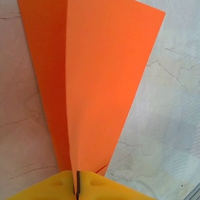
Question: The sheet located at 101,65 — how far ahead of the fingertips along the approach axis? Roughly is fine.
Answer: 73 millimeters.

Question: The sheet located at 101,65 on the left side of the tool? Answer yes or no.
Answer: No.

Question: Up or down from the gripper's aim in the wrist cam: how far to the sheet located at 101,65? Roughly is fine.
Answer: 29 millimeters up.

